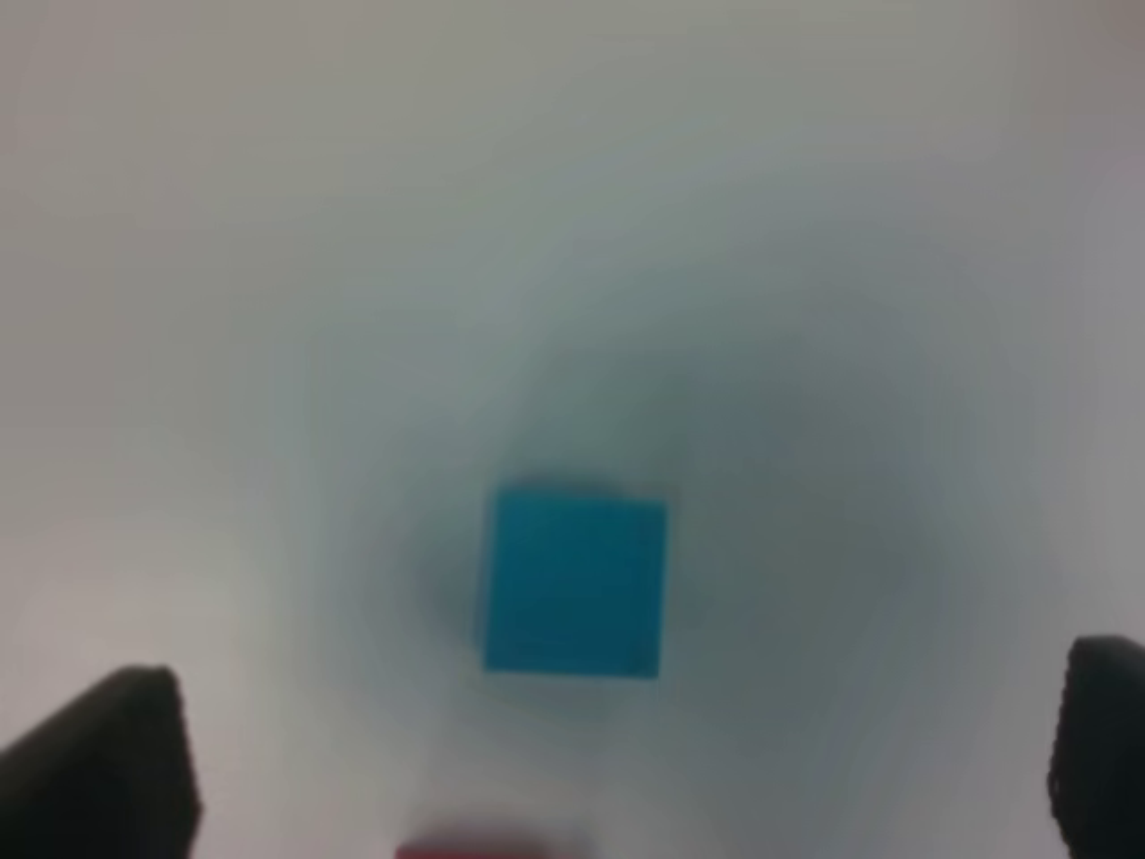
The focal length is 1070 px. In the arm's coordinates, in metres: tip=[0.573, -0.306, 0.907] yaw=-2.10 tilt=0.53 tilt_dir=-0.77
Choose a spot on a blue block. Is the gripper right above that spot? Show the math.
Blue block: pixel (575, 577)
Spot straight below the gripper: (517, 644)
Offset right in the picture ≈ 0.013 m
Offset up in the picture ≈ 0.014 m
Picture right, in the arm's axes = (cos(yaw), sin(yaw)) = (cos(-2.10), sin(-2.10)) = (-0.505, -0.863)
Picture up, in the arm's axes = (-sin(yaw), cos(yaw)) = (0.863, -0.505)
Move = offset right × picture right + offset up × picture up = 0.013 × (-0.505, -0.863) + 0.014 × (0.863, -0.505) = (0.006, -0.018) m
Target = tip + move = (0.573, -0.306) + (0.006, -0.018) = (0.579, -0.324) m
Length of the move = √(0.006² + (-0.018)²) = 0.019 m
Lined up (within 0.02 m)? 0.019 < 0.02, so yes
